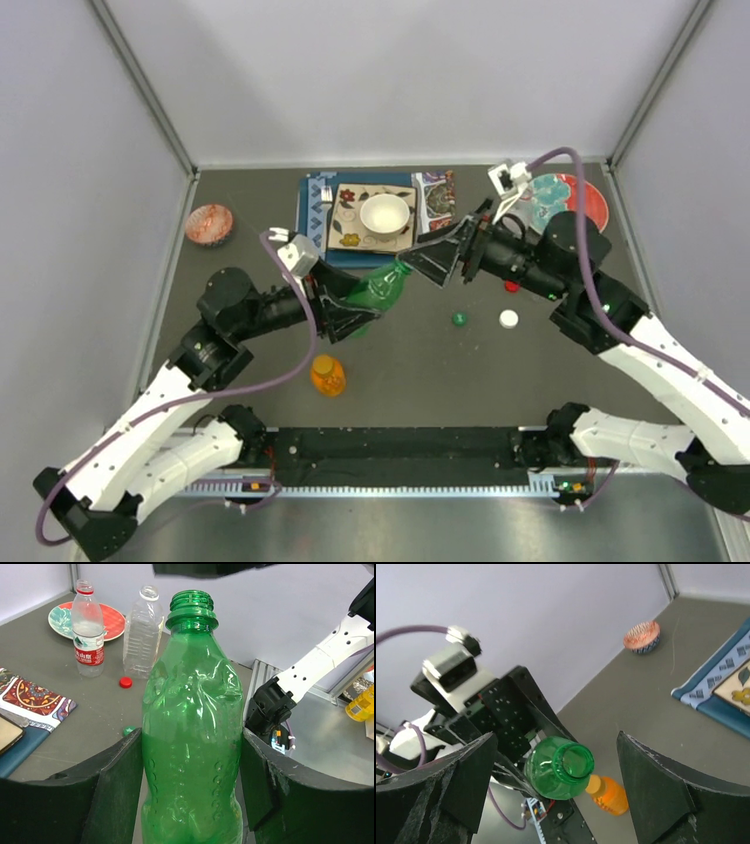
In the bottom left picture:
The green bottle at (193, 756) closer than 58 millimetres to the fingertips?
yes
